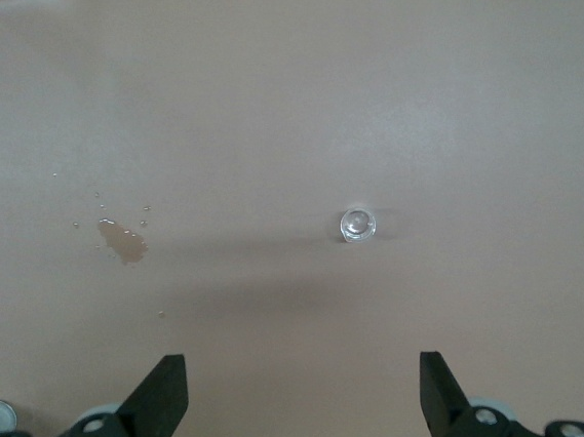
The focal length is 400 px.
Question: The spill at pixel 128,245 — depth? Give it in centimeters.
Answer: The distance between the lens and the spill at pixel 128,245 is 65.1 centimeters.

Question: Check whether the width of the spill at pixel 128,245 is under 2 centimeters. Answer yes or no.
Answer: no

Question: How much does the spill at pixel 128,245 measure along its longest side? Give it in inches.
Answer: The real-world length of the spill at pixel 128,245 comes to approximately 3.5 inches.

